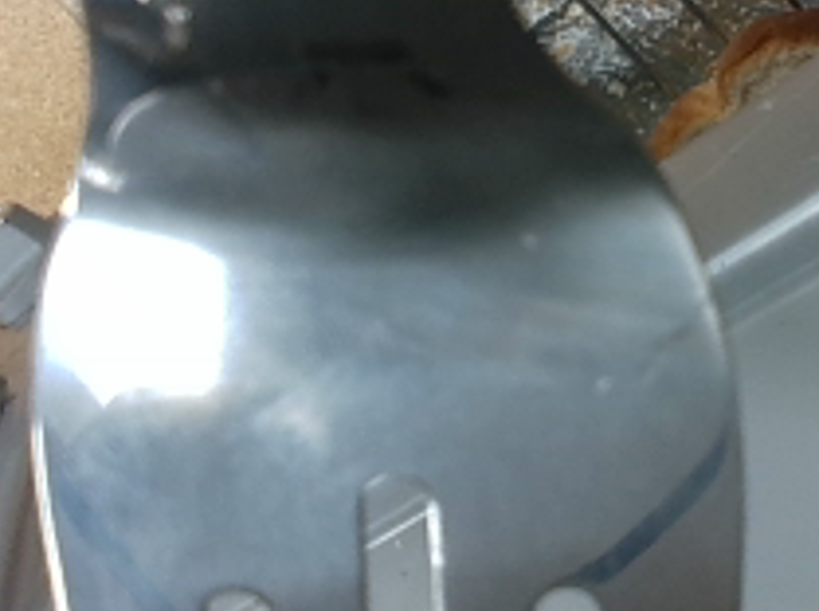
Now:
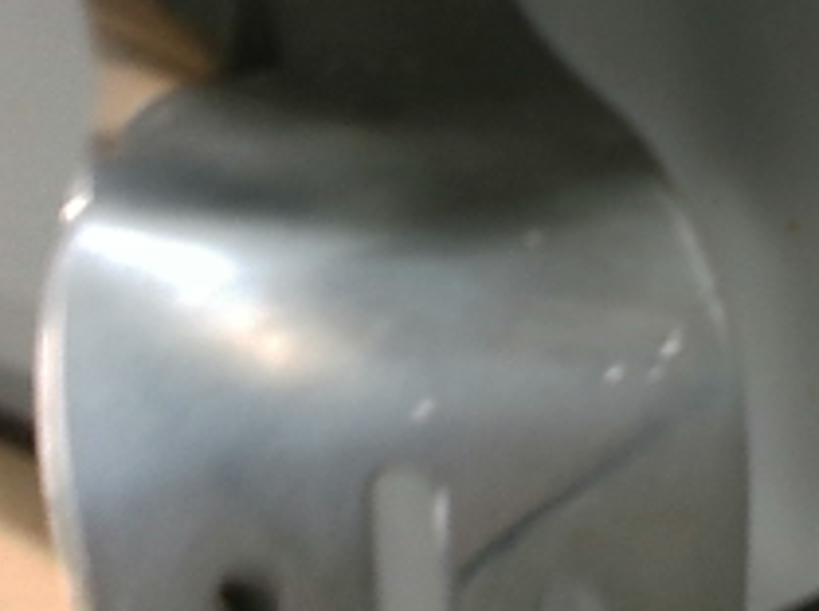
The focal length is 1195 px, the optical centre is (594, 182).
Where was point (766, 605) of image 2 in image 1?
out of view
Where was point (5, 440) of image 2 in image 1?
out of view
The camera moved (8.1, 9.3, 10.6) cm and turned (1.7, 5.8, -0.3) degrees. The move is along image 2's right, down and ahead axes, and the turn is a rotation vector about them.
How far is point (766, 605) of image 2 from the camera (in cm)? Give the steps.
In image 1: out of view, so can't triangulate
Depth by eye ≈ 14.6 cm
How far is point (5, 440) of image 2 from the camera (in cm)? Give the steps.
In image 1: out of view, so can't triangulate
Depth by eye ≈ 12.2 cm
